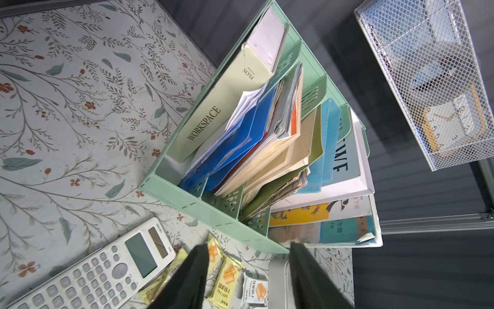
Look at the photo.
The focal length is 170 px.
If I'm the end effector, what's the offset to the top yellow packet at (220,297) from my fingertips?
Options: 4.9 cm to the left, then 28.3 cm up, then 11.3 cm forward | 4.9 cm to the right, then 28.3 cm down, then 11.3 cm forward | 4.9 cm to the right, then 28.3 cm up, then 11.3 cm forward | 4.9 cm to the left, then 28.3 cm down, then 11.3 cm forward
4.9 cm to the left, then 28.3 cm down, then 11.3 cm forward
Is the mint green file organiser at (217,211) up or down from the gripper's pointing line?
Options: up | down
down
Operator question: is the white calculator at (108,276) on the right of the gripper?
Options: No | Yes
No
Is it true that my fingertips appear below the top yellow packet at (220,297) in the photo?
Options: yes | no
no
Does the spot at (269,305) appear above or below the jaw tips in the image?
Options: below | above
below
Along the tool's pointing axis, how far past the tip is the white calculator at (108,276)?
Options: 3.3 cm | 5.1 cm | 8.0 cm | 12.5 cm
8.0 cm
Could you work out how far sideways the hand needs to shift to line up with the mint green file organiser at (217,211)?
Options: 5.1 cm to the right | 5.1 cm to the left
5.1 cm to the left
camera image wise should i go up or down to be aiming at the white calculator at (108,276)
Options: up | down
down
